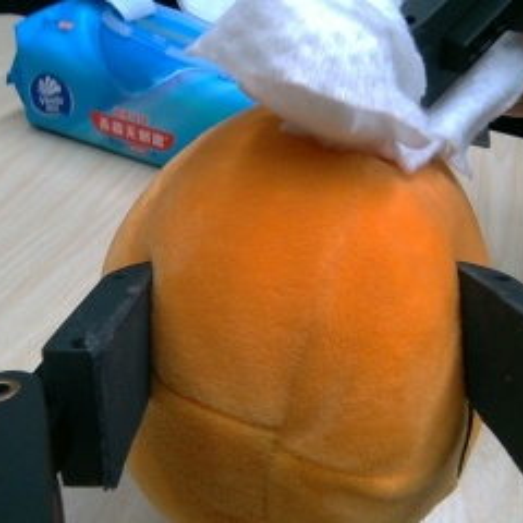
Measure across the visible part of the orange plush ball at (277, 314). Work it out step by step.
Real span ≈ 5.4 cm
Opposite edges: (153, 314), (458, 314)
Span in the image = 458 − 153 = 305 px
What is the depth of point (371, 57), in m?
0.08
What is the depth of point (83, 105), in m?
0.30
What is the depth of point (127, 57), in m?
0.28
